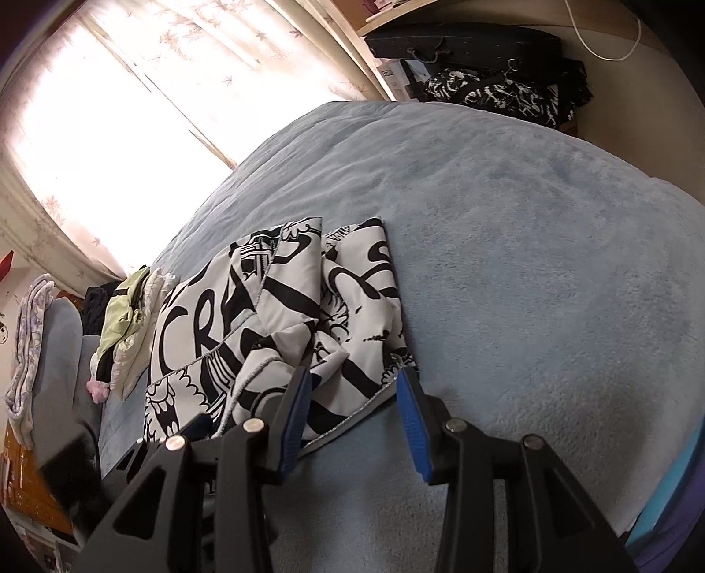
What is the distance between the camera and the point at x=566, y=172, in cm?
Maybe 17.7 centimetres.
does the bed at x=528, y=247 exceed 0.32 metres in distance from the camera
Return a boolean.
False
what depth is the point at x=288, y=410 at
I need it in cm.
Close to 9.0 centimetres.
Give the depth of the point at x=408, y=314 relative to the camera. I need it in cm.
That's 20.2 centimetres.
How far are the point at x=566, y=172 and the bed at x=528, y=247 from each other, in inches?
My estimate is 4.5 inches.
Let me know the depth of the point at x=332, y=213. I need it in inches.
It's about 14.2 inches away.
